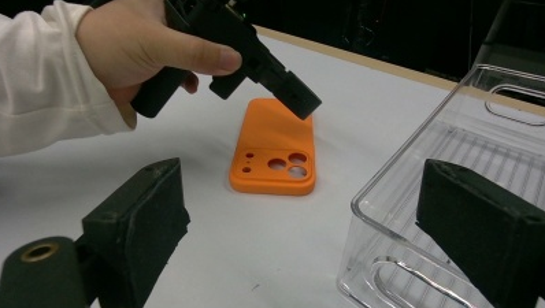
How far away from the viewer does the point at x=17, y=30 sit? 18.4 cm
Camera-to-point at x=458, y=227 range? 7.9 cm
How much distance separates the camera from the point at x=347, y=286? 18.6 cm
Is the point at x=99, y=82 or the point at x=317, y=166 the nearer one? The point at x=99, y=82
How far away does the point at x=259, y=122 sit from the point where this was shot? 32.0 cm
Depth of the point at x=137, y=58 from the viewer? 19.5 cm
